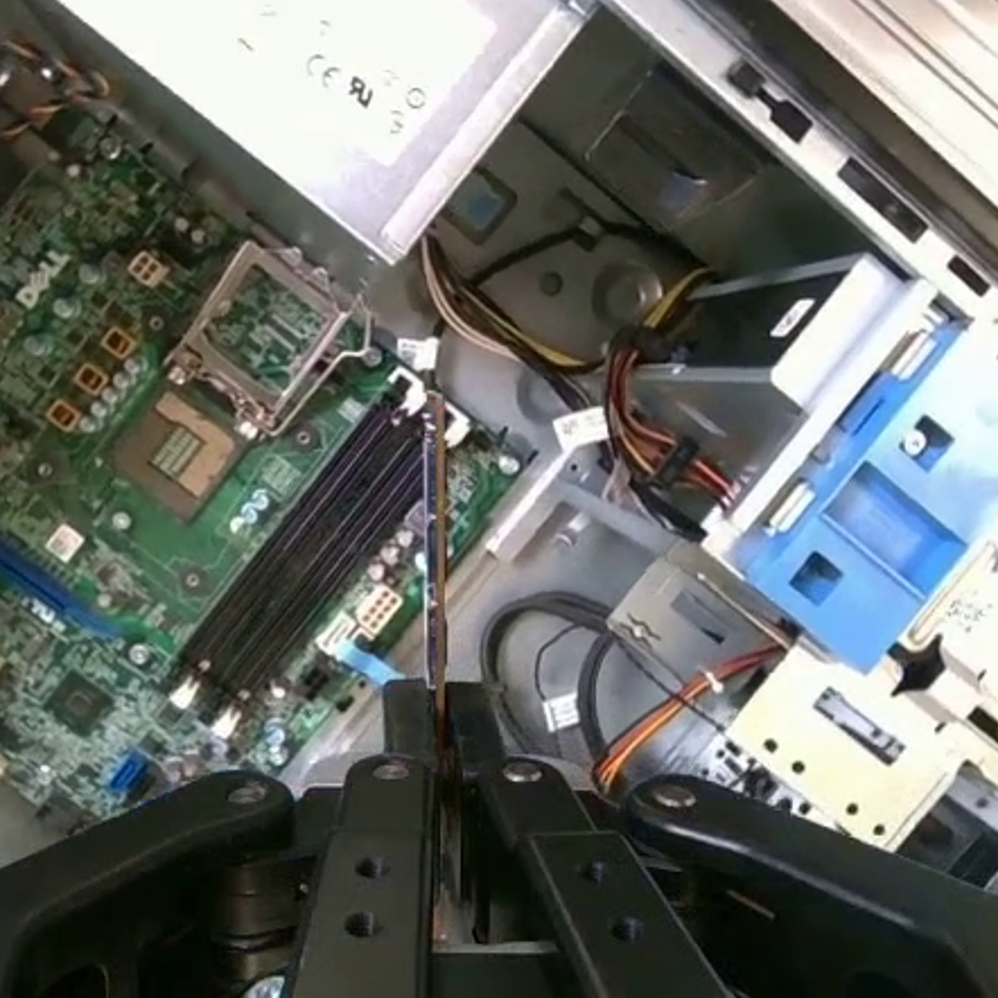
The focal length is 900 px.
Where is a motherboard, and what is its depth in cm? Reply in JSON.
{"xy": [104, 533], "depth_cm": 36.9}
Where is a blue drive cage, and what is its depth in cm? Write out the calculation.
Location: (922, 466)
Edge pixels: (831, 436), (969, 549)
Apparent size = √((969 - 831)² + (549 - 436)²) = 178 px
Physical size ≈ 4.4 cm
Depth = focal length × physical size / apparent size = 900 × 4.4 / 178 = 22.2 cm
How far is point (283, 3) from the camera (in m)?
0.212
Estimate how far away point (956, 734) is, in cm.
24.0
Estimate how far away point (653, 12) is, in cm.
20.8
